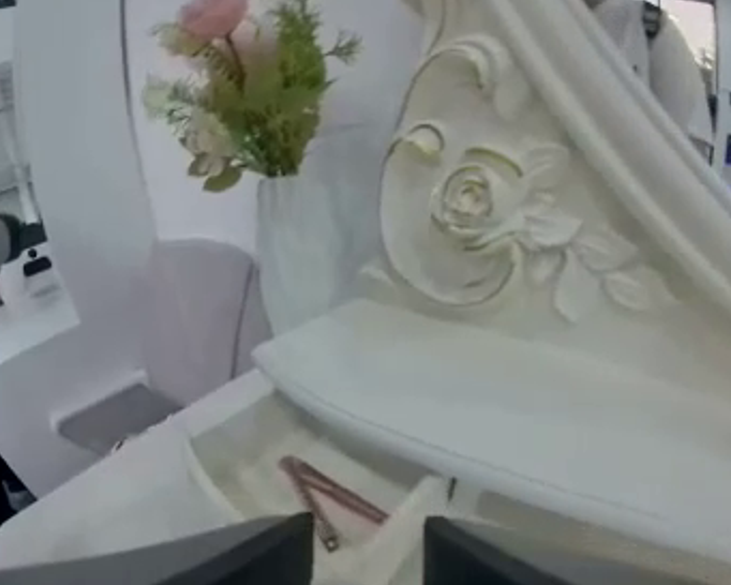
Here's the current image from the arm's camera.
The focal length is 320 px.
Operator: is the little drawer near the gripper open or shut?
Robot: it's open.
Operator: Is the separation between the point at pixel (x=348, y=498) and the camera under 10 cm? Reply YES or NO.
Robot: NO.
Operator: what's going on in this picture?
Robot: a gripper is held over an ornate white piece of furniture with a small open compartment holding a couple of thin reddish-brown items, and there's a vase of flowers behind it.
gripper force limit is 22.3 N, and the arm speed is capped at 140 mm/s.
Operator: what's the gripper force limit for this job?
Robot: the gripper force limit is 22.3 N.
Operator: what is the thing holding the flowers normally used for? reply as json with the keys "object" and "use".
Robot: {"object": "vase", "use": "holding and displaying flowers"}
